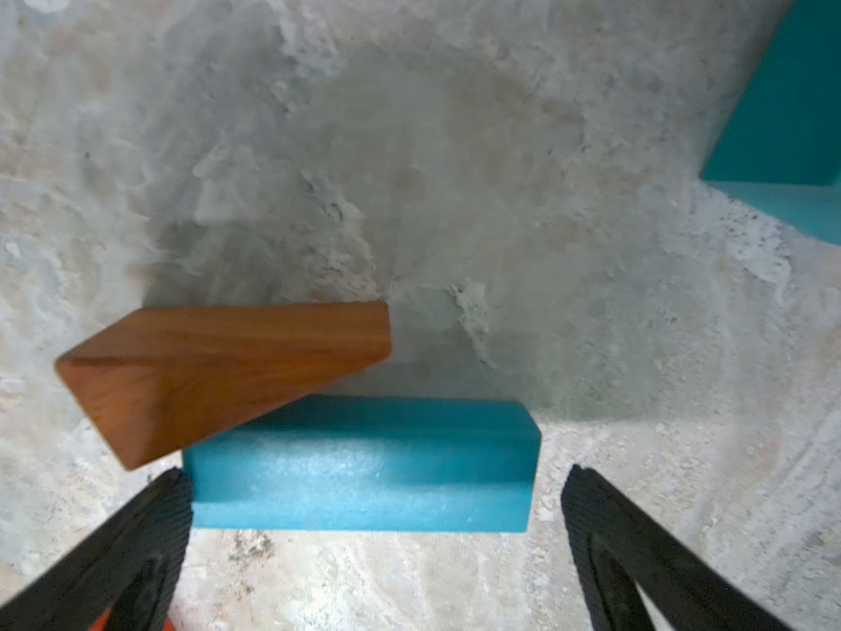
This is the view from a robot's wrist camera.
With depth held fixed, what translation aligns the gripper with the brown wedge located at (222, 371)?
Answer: Left: 0.031 m / up: 0.040 m
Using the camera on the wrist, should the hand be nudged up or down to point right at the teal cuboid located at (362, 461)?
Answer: Up
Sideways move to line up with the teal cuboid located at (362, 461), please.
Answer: Left: 0.004 m
